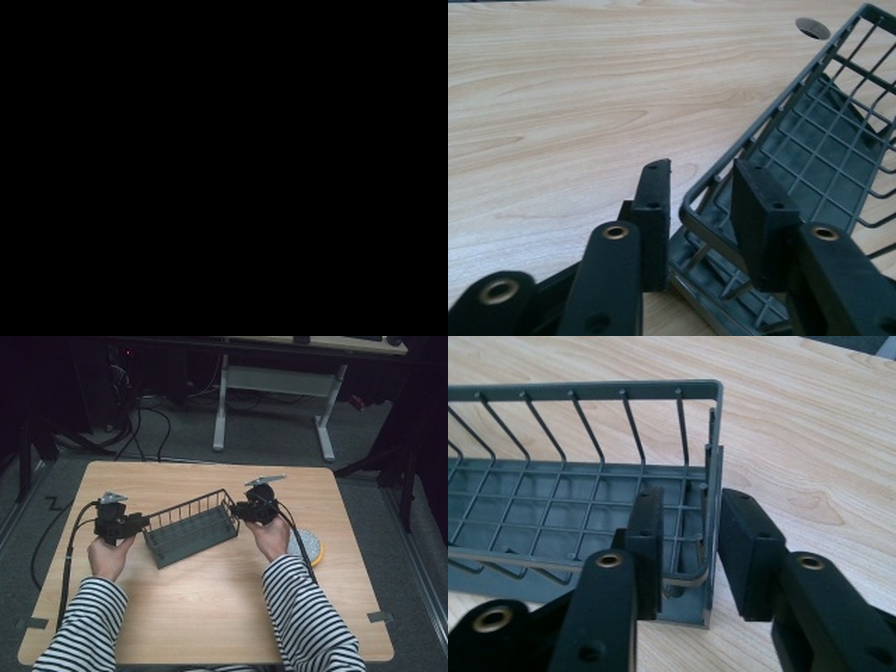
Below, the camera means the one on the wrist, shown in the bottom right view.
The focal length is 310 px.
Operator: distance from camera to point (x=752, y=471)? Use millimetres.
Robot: 232 mm
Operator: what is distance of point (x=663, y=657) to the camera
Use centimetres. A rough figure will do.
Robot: 18 cm
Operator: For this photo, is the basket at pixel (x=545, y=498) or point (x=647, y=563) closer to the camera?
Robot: point (x=647, y=563)
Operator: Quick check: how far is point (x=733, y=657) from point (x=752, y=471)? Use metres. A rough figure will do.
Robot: 0.13 m
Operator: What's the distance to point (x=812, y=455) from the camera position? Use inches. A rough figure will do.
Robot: 9 in
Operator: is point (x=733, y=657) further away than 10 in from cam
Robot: no
